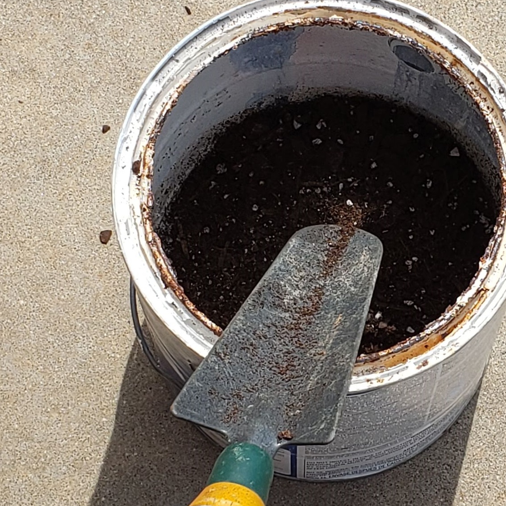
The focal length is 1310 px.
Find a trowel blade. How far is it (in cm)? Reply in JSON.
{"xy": [290, 345], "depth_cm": 48.7}
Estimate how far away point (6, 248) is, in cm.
67.7
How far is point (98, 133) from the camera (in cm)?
69.1
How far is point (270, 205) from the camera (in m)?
0.61
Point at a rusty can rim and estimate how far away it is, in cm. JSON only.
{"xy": [364, 18], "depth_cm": 52.7}
